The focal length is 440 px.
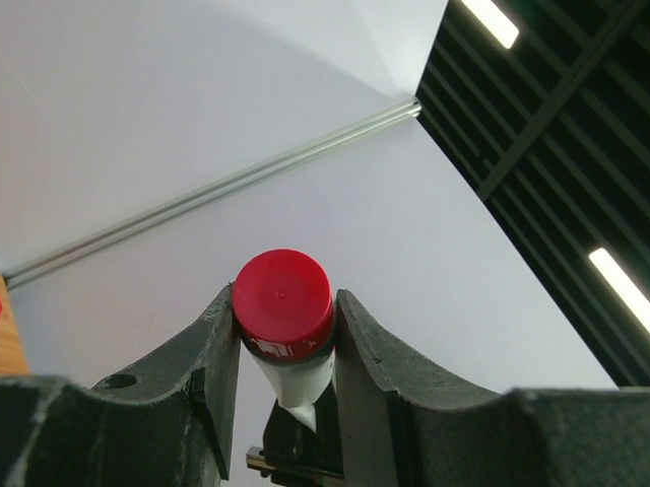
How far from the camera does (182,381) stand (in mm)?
72

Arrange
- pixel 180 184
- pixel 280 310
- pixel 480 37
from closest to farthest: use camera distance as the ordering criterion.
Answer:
pixel 280 310 → pixel 180 184 → pixel 480 37

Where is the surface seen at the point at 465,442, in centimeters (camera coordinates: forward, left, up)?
(4.9, -1.5, -2.2)

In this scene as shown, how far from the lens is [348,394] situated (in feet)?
0.378

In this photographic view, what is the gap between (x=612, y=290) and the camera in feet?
7.510

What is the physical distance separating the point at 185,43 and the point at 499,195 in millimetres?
2449

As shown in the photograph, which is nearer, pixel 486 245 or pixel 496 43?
pixel 486 245

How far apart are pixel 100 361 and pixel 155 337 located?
10.9cm

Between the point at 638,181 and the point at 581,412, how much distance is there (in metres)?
2.386

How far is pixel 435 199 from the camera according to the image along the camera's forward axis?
0.967 meters

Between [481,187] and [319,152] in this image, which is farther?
[481,187]

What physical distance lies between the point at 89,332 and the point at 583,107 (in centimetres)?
222.1

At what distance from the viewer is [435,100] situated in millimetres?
2841

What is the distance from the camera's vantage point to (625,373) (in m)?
2.415

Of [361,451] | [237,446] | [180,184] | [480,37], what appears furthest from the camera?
[480,37]

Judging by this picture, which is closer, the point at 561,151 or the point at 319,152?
the point at 319,152

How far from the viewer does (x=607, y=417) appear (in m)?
0.035

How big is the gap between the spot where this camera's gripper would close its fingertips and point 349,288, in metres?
0.732

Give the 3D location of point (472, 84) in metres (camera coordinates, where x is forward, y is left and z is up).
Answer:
(2.538, -0.828, 0.897)

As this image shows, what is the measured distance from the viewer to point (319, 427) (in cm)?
23.1

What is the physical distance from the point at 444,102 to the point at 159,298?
2422 millimetres

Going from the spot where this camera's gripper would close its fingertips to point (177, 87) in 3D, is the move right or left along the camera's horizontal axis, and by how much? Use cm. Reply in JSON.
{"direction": "left", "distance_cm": 21.1}

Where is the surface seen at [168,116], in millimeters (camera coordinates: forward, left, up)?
(685, 251, 203)

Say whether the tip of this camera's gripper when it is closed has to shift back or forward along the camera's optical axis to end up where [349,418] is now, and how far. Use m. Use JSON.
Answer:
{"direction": "back", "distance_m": 0.036}

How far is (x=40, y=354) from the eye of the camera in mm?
773

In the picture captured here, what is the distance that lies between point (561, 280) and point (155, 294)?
238.8cm

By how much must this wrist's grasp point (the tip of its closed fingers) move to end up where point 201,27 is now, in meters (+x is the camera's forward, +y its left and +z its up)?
(0.436, 0.156, 0.312)
